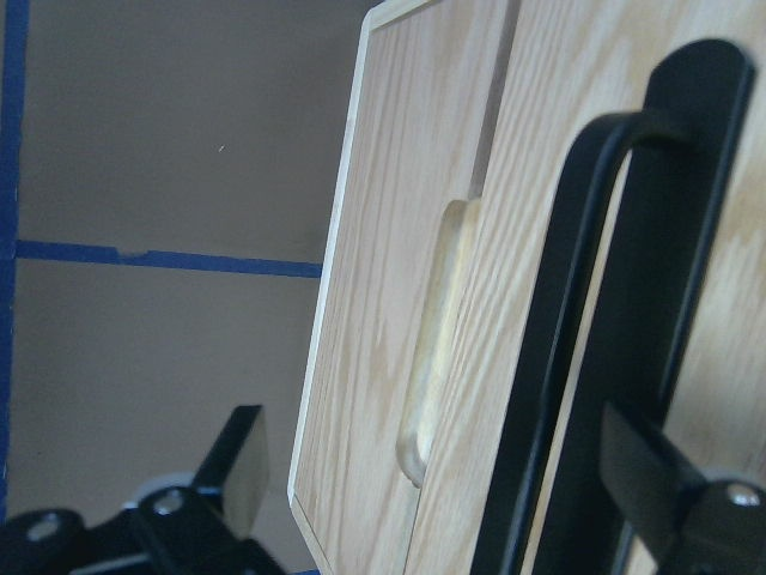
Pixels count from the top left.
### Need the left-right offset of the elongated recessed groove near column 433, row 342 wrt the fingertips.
4 mm to the right

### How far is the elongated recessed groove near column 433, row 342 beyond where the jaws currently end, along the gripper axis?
approximately 88 mm

